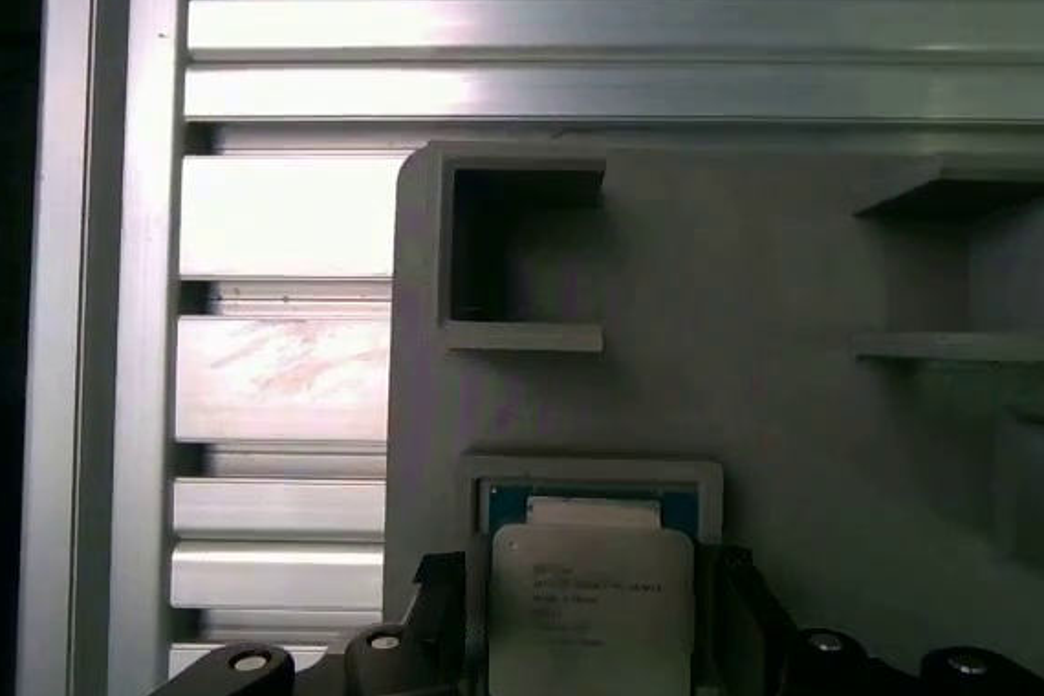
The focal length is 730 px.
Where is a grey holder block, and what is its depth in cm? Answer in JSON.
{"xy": [1000, 251], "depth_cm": 15.4}
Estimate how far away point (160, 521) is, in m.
0.176
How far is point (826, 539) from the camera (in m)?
0.167
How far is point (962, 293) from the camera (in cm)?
16.8
